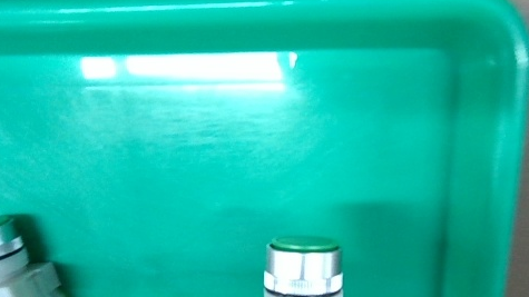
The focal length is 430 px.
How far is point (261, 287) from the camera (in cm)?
21.8
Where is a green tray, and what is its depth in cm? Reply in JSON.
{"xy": [158, 132], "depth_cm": 19.8}
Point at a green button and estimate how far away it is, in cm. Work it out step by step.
Position in the image: (294, 244)
Opposite edges: (271, 244), (338, 244)
Apparent size = 338 - 271 = 67 px
Actual size ≈ 2.2 cm
Distance from the camera = focal length × actual size / apparent size = 430 × 2.2 / 67 = 14.1 cm
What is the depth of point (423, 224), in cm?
19.8
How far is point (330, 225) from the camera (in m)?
0.203
